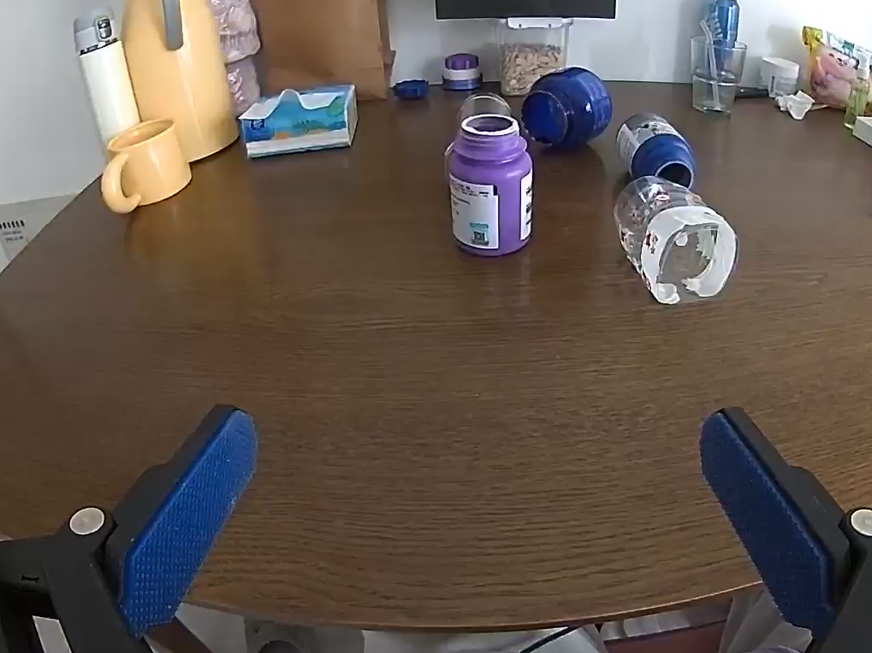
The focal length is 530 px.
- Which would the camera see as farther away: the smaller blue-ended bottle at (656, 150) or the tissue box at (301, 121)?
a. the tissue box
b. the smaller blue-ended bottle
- a
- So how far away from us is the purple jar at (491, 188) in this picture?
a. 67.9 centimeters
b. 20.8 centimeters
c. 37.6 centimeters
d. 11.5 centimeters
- c
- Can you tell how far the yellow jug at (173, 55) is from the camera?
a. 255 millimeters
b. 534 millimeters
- b
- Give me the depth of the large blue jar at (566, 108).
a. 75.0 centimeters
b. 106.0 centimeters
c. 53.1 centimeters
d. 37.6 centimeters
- c
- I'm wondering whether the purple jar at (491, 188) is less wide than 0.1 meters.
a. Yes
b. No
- a
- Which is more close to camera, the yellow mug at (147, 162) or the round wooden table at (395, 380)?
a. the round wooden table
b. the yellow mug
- a
